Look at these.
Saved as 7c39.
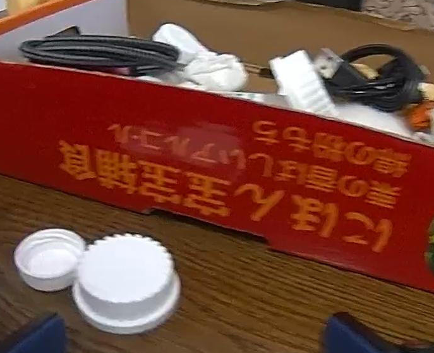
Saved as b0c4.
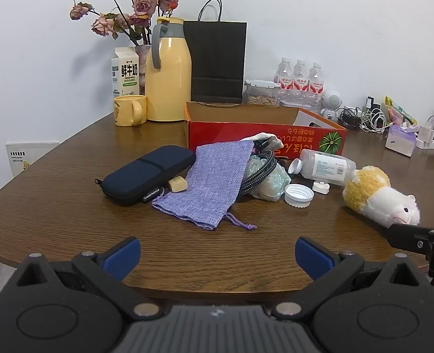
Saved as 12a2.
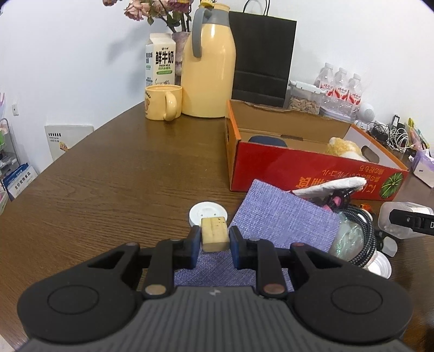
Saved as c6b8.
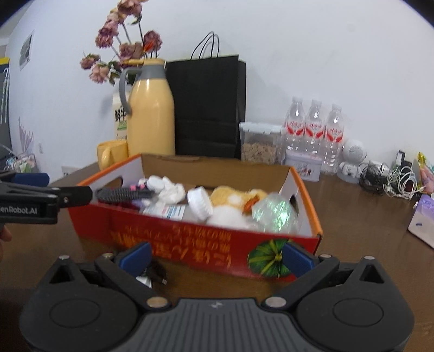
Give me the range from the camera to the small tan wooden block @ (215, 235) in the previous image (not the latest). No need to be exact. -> 140 mm
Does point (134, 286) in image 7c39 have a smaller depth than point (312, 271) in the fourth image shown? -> no
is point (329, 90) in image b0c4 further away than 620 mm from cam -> yes
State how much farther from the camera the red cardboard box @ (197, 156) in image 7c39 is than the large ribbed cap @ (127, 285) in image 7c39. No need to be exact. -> 28 mm
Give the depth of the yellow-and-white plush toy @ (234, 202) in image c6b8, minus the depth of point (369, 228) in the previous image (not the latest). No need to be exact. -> 125 mm
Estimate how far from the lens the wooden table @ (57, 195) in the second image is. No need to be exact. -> 300 mm
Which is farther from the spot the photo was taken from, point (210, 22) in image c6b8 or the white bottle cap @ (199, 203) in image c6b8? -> point (210, 22) in image c6b8
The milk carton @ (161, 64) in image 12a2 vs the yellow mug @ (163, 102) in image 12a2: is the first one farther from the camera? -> yes
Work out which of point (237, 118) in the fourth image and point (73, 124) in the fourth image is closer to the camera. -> point (237, 118) in the fourth image
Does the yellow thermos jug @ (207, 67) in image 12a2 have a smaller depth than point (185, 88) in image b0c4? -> yes
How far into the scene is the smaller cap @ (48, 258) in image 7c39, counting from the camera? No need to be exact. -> 183 mm
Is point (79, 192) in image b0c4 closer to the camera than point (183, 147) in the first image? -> no
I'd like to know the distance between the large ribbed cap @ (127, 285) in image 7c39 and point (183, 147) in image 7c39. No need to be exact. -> 61 mm
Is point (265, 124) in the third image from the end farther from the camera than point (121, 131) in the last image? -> no
